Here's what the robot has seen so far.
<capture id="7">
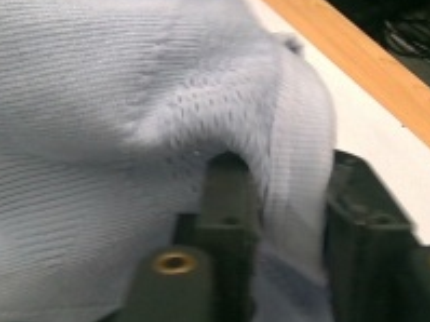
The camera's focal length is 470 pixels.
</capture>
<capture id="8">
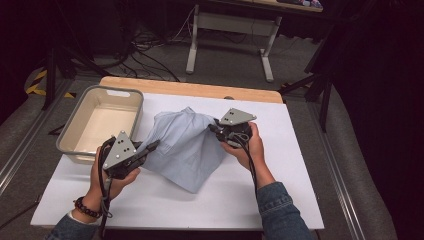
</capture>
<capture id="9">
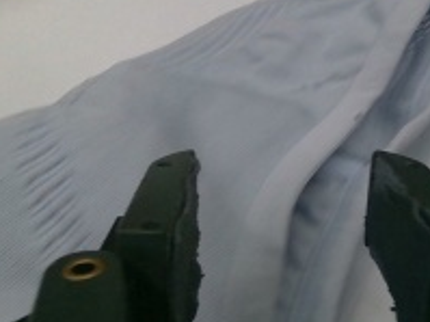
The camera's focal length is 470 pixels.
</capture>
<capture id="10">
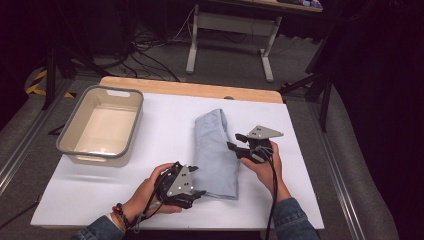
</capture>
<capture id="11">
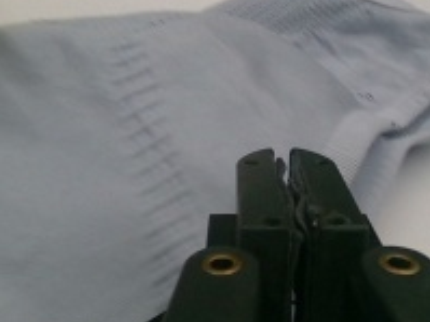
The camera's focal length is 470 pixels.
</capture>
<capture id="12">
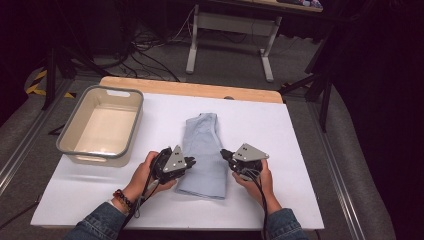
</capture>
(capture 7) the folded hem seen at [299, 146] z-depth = 9.7 cm.
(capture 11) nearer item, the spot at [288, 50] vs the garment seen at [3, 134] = The garment seen at [3, 134].
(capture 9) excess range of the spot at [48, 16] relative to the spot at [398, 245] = 22.0 cm.
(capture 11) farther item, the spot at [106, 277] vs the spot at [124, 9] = The spot at [124, 9].
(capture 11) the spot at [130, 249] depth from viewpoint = 12.8 cm.
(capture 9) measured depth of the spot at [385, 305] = 17.8 cm.
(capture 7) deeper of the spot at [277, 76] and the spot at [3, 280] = The spot at [3, 280].
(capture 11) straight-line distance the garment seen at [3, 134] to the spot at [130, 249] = 5.4 cm.
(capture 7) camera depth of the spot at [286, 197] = 9.4 cm.
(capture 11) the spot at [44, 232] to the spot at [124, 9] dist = 16.8 cm.
